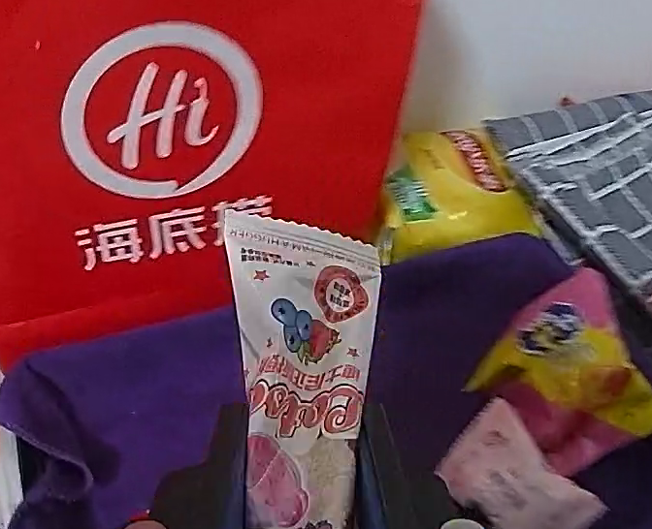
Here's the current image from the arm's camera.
> distance camera the long pink snack bar seen at x=307, y=451
(Unit: centimeters)
Roughly 10.3 cm
> Is point x=300, y=243 nearer to the point the photo was taken from than point x=61, y=396?
Yes
> Distance from camera: which is greater, point x=195, y=373 or point x=27, y=282?
Point x=195, y=373
> Report the depth difference of point x=527, y=419 with respect to point x=59, y=71. (Unit: centimeters)
Roughly 7.5 cm
> The long pink snack bar seen at x=307, y=451 and point x=195, y=373: distance in centimeters?
Roughly 22.0 cm
> If you measured straight from point x=300, y=243 to point x=527, y=419 with a ruler, what would you get in centimeters?
Roughly 20.3 cm
> Tell me if point x=287, y=161 is beyond 10 cm from the camera.
Yes
